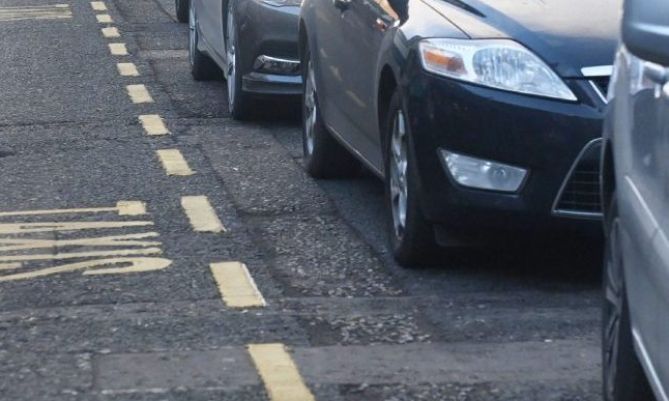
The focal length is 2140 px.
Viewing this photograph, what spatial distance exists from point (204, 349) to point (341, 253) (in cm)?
169

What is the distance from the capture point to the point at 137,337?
648 centimetres

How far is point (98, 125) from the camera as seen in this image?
11.9 m

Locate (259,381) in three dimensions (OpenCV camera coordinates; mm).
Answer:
(-206, 496, 5875)

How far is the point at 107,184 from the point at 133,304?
9.05ft

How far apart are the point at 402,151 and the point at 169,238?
48.0 inches

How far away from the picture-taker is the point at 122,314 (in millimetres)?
6840

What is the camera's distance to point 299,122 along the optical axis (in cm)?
1181

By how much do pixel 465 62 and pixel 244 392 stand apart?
177 cm

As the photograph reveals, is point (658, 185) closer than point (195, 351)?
Yes

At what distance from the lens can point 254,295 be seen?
7141 mm

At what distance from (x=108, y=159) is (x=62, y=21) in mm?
8618

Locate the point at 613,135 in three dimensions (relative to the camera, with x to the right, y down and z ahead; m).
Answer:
(0.65, -0.15, 5.02)

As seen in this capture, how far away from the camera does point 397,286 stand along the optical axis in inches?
287

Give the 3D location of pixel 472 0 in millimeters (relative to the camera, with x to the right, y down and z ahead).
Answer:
(484, -700, 7520)

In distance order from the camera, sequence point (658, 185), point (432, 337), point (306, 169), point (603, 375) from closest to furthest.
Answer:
1. point (658, 185)
2. point (603, 375)
3. point (432, 337)
4. point (306, 169)

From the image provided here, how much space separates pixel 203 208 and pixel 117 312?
217cm

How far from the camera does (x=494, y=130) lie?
6.96 meters

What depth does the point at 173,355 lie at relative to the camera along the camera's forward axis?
244 inches

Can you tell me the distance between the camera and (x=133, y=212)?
8918 millimetres

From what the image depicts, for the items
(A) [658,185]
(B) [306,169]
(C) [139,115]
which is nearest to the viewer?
(A) [658,185]

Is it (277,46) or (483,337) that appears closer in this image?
(483,337)

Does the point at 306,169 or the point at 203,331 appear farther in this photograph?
the point at 306,169
